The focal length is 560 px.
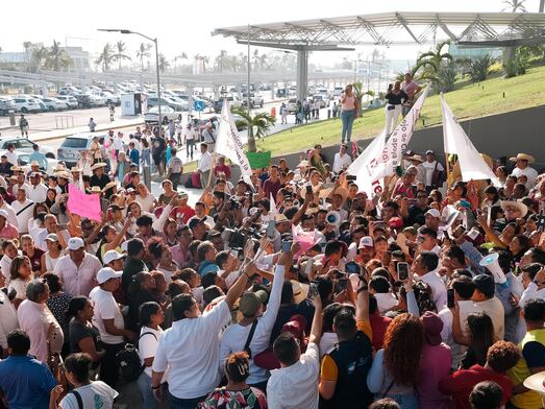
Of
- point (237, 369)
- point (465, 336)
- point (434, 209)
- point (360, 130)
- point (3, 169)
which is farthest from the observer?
point (360, 130)

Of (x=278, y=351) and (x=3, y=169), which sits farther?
(x=3, y=169)

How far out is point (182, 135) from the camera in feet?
111

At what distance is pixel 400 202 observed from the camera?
8.75 m

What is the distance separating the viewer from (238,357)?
376cm

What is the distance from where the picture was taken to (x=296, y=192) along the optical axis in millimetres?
11167

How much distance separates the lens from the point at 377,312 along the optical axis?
4.63m

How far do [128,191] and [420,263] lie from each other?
6.71 meters

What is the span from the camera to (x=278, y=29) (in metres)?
32.6

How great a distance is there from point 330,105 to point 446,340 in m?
43.5

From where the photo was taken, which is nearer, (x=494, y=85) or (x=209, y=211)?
(x=209, y=211)

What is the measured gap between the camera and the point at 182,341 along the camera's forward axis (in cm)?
442

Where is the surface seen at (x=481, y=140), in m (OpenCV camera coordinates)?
(5.20, -1.59, 13.52)

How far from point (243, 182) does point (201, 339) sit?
6.39m

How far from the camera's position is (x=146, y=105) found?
53.9 meters

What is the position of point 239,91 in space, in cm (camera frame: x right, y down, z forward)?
(-455, -1568, 7807)

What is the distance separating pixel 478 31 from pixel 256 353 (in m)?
30.5

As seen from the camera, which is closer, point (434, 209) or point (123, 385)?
point (123, 385)

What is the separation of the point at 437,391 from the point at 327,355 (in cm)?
82

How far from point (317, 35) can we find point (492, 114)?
69.6 ft

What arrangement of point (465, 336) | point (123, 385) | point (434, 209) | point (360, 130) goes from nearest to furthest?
point (465, 336)
point (123, 385)
point (434, 209)
point (360, 130)

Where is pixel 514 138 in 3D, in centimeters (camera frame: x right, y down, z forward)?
(579, -159, 1300)

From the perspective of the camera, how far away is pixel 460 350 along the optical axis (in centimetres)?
472
